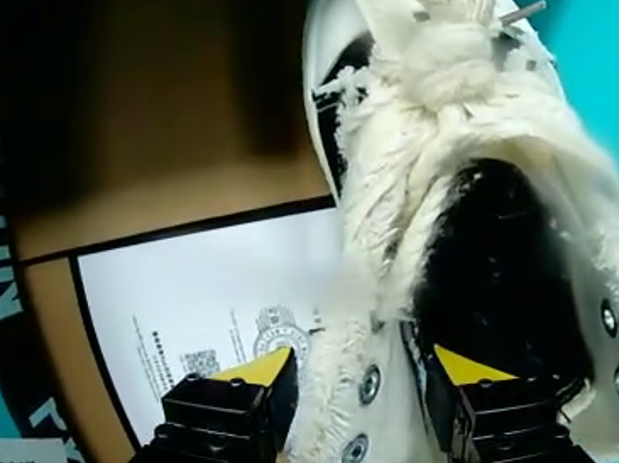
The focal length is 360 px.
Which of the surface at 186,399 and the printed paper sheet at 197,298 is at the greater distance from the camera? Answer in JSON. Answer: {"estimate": "printed paper sheet at 197,298"}
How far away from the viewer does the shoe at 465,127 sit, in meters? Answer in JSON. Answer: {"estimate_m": 0.061}
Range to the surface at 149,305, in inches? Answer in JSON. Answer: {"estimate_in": 5.6}
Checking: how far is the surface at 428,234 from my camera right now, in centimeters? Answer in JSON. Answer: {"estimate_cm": 6.9}
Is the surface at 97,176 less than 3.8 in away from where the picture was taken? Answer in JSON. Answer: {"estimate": false}
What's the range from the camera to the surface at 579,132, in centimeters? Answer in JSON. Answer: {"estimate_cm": 5.5}
